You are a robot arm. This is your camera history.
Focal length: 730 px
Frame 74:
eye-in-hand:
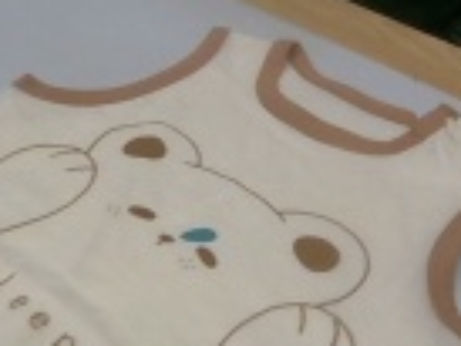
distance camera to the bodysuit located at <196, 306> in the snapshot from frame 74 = 0.301 meters
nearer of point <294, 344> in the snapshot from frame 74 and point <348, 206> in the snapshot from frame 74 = Point <294, 344> in the snapshot from frame 74
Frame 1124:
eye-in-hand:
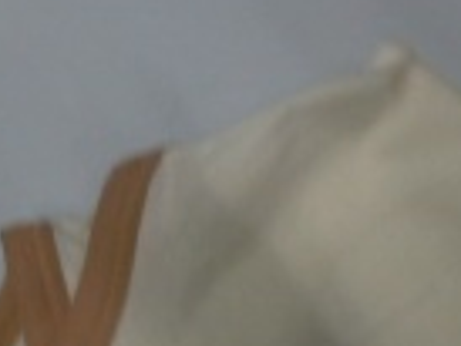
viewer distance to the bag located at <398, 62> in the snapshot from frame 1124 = 0.189 meters
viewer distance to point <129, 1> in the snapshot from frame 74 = 0.529 meters
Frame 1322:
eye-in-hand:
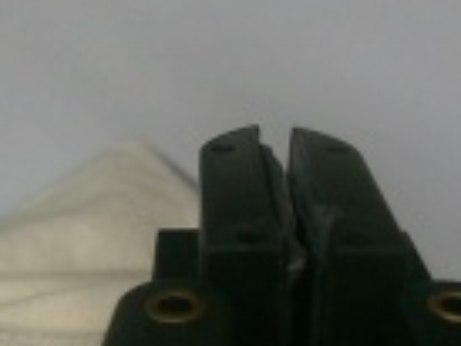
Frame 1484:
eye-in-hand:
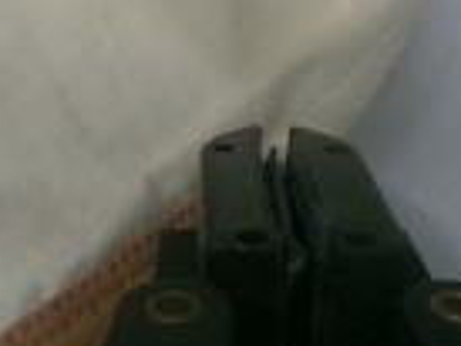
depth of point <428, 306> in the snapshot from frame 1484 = 0.072 meters
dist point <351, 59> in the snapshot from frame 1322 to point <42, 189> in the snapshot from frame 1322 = 0.100 meters
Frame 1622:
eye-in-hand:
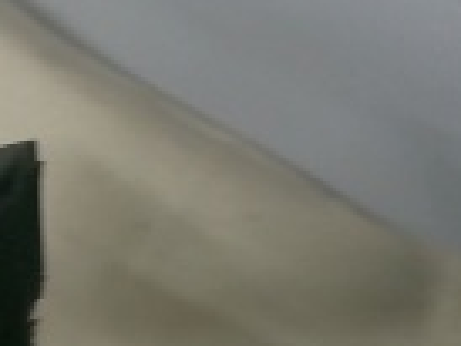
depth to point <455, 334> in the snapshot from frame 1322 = 0.070 meters
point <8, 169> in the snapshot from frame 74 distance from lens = 0.365 meters
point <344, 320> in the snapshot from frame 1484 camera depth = 0.077 meters
